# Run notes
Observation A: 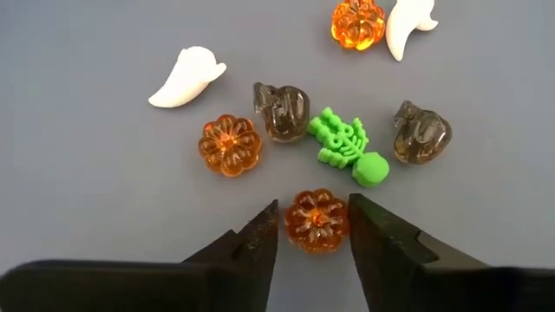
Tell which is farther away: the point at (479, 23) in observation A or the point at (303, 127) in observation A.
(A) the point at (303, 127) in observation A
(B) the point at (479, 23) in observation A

B

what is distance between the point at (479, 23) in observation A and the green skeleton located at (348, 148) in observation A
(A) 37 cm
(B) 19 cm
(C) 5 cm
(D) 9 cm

D

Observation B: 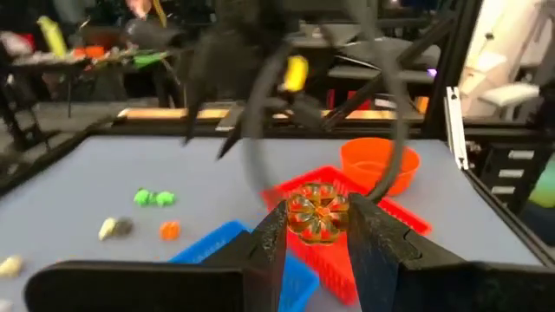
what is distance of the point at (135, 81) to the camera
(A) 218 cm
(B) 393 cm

A

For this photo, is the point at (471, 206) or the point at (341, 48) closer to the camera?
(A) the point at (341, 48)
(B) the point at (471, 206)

B

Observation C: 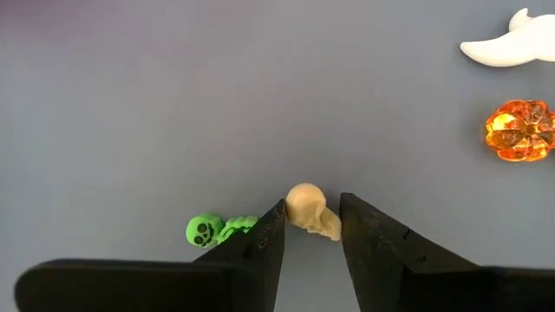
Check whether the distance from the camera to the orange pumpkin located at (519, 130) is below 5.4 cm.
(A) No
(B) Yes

A

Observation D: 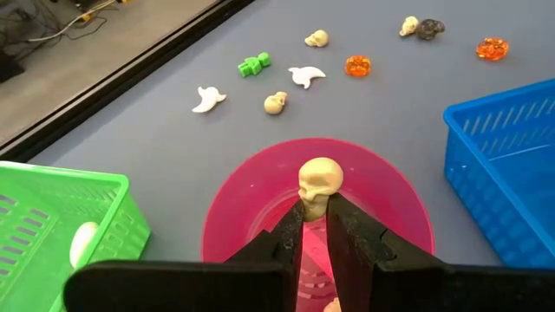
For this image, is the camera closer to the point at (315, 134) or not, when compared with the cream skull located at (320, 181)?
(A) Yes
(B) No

B

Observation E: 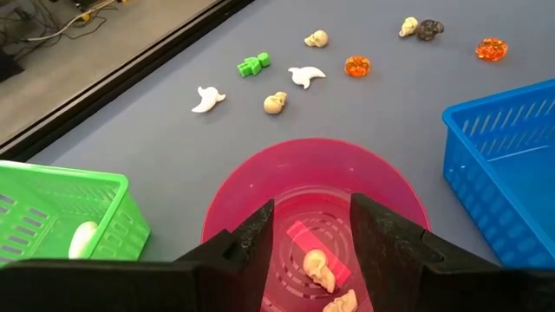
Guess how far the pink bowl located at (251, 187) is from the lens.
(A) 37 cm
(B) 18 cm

B

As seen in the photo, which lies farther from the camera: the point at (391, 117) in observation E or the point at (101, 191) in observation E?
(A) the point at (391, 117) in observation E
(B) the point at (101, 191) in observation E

A

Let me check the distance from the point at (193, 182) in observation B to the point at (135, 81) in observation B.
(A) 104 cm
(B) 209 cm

B

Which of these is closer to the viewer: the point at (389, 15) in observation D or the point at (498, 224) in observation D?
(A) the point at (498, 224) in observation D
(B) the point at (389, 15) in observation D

A

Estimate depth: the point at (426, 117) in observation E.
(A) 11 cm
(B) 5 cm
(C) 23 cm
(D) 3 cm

C

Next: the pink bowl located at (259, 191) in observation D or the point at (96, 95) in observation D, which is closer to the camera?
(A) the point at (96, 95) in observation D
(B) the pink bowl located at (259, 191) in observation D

B

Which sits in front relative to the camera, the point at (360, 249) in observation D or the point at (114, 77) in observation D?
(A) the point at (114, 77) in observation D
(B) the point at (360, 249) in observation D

B

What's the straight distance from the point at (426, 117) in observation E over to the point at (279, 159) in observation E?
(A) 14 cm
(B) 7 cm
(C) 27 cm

A

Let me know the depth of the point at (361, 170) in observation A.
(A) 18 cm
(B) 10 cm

B

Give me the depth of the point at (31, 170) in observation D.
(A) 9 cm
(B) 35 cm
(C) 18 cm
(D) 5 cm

C

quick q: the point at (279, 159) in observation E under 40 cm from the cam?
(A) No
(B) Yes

B

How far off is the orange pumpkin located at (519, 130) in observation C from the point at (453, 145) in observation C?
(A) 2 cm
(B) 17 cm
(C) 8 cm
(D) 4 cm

A

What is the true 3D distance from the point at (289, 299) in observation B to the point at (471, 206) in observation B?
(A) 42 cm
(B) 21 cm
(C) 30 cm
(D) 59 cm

C

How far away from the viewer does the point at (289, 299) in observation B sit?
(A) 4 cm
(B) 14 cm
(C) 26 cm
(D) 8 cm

C

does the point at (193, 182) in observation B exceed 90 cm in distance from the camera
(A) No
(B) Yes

A

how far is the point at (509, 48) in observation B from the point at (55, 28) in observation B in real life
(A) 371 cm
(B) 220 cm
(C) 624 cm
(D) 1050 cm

A

